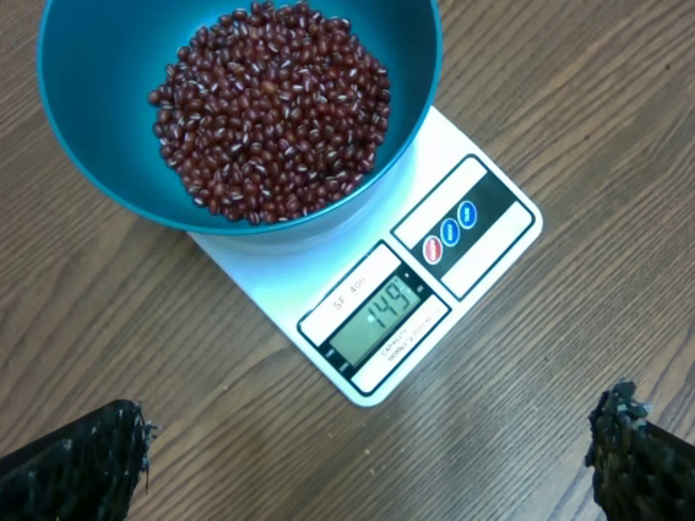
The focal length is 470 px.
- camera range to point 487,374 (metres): 0.266
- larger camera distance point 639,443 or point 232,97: point 232,97
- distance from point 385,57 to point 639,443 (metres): 0.224
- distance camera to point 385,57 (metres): 0.250
